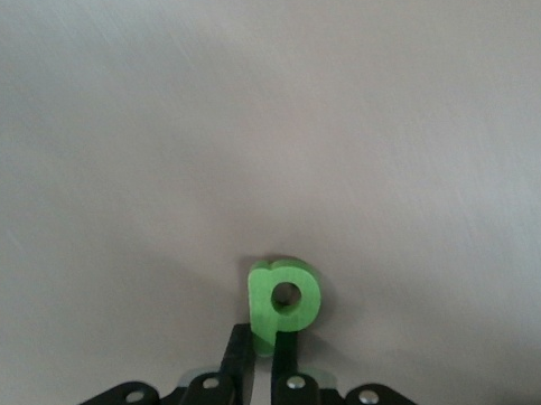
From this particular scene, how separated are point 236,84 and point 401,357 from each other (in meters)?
0.114

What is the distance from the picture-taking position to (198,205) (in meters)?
0.153

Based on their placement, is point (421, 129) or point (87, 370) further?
point (87, 370)

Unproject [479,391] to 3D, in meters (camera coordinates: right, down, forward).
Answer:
(0.078, 0.070, 0.157)

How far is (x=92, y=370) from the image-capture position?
6.49 inches

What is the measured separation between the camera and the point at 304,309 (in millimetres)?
149

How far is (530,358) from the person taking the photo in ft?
0.505

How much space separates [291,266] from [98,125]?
3.22 inches

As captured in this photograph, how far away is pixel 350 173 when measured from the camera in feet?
0.484

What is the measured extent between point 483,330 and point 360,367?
4.7 centimetres

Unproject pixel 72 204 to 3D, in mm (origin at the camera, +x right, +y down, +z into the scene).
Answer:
(-70, 1, 155)

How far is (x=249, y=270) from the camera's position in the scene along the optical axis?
0.155 m

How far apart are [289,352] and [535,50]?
0.128 meters

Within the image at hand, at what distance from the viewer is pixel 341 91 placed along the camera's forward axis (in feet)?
0.471

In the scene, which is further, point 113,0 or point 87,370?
point 87,370

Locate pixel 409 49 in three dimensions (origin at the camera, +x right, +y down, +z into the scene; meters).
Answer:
(0.046, -0.050, 0.140)

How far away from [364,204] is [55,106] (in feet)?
0.363

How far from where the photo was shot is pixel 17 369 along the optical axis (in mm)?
167

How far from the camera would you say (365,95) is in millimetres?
143

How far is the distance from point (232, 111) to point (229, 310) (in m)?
0.071
